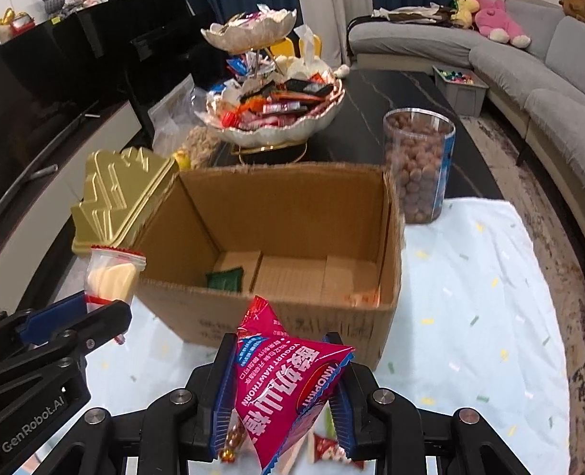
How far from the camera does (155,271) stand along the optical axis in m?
0.283

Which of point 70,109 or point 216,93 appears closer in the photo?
point 216,93

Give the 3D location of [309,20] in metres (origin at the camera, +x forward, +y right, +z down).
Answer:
(1.929, 0.158, -1.786)

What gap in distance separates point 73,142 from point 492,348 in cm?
179.6

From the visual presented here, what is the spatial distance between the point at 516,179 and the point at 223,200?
4.190 ft

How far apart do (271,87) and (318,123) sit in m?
0.176

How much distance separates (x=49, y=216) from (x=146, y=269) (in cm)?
116.0

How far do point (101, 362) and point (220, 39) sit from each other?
59.3cm

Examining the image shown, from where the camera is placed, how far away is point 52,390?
0.211 ft

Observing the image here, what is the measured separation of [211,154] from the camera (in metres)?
0.615

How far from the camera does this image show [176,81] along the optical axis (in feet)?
5.708

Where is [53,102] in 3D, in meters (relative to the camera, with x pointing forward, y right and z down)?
(1.152, -1.360, -0.827)

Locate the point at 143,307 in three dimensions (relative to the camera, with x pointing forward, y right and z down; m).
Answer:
(0.387, -0.220, 0.101)

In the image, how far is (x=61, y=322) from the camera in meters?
0.129

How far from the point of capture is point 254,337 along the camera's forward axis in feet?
0.349

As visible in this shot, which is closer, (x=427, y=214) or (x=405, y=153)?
(x=405, y=153)

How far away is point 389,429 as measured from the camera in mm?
60

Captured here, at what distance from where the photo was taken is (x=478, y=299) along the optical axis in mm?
310

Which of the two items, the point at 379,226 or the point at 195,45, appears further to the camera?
the point at 195,45

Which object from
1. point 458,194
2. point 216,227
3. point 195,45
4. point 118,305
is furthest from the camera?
point 195,45

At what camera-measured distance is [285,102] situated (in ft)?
1.576

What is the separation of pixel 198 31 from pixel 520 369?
2.597 metres

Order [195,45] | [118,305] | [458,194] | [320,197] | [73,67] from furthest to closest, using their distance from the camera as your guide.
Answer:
[195,45], [73,67], [458,194], [320,197], [118,305]
